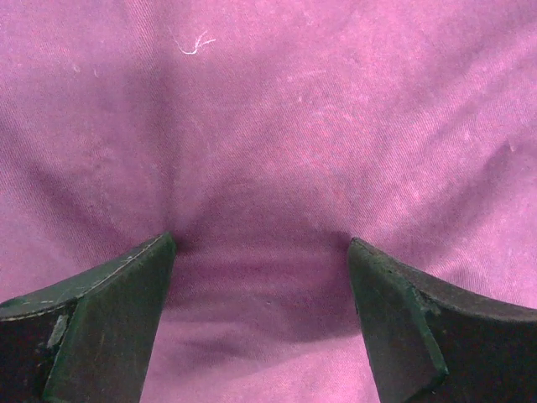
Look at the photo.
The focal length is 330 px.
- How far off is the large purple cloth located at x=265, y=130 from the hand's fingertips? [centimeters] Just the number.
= 5.1
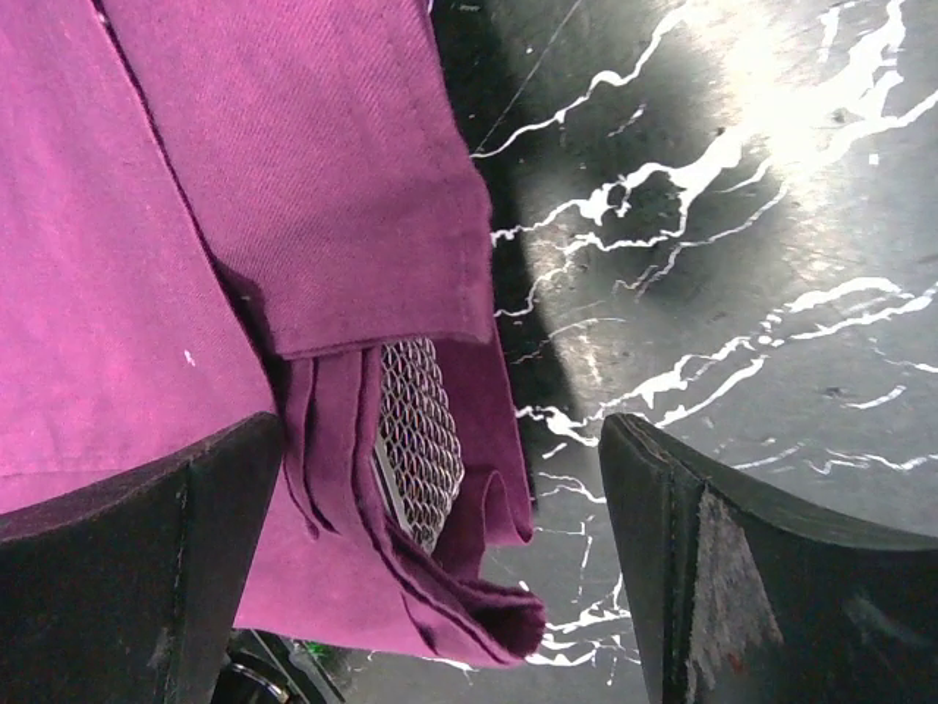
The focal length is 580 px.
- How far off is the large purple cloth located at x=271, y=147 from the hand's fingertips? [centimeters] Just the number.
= 7.6
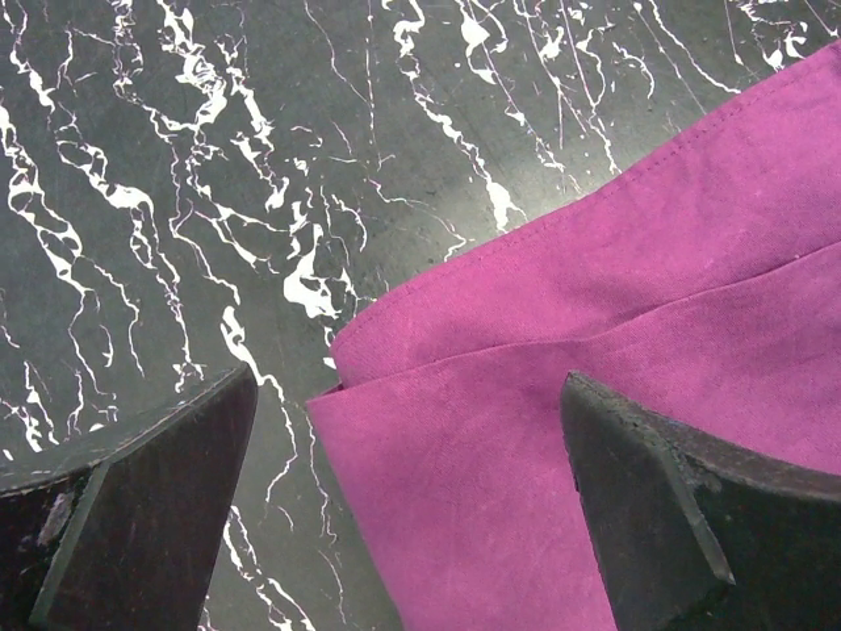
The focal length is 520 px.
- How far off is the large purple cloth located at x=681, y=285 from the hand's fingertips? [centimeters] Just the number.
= 12.0
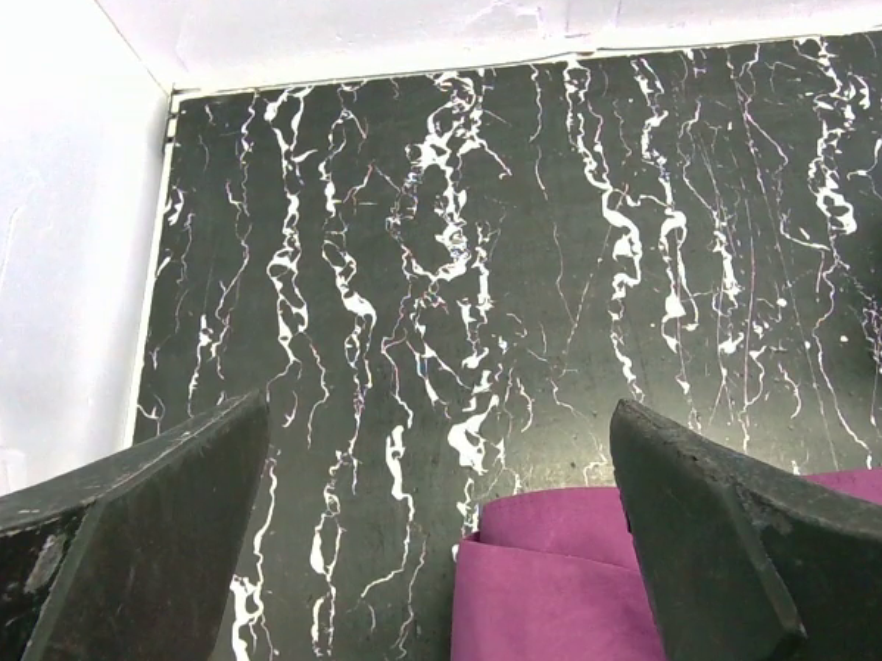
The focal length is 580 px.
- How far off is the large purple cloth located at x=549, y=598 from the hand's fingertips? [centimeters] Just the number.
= 20.1
